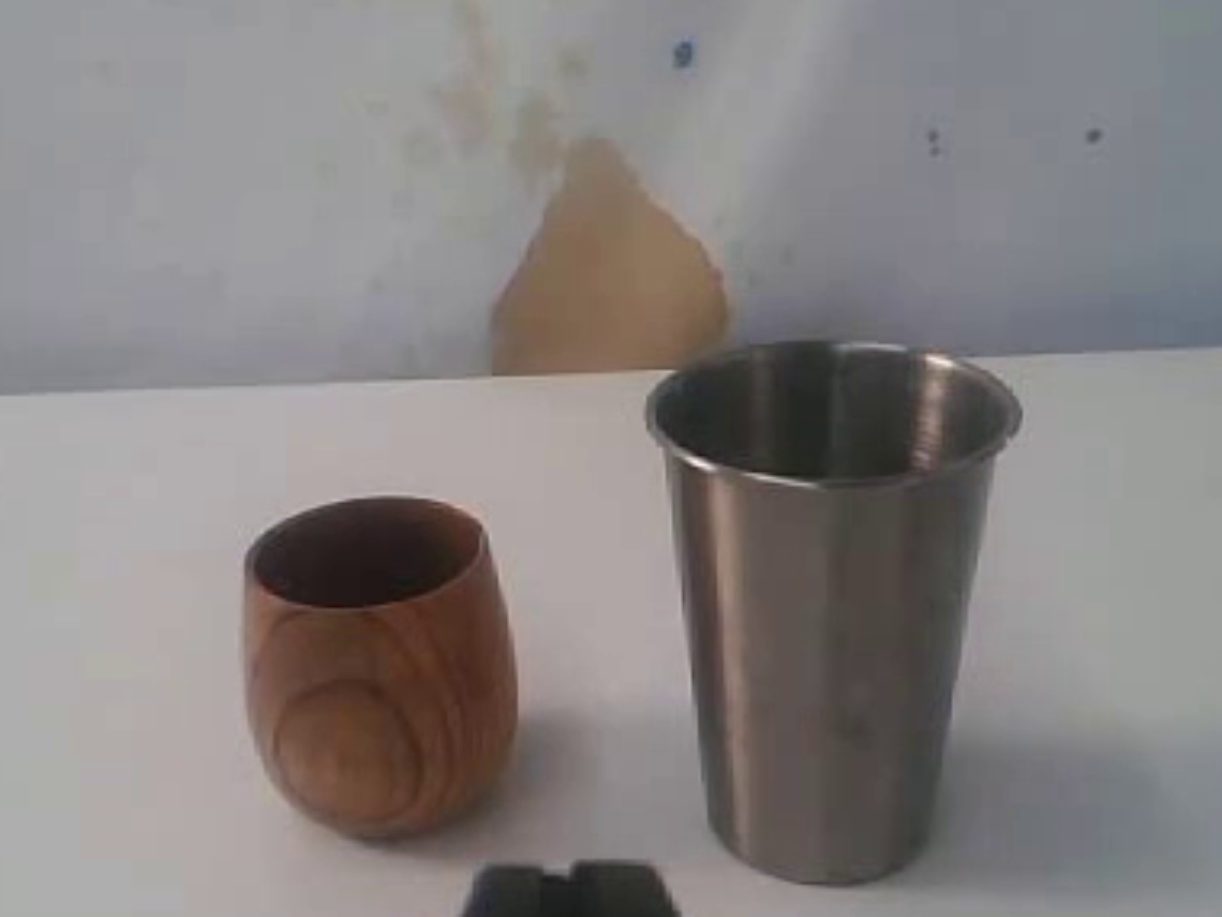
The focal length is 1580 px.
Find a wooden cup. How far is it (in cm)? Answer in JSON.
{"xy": [374, 616], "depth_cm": 37.8}
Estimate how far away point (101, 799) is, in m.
0.44
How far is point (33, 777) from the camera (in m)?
0.45
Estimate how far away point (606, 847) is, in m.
0.41
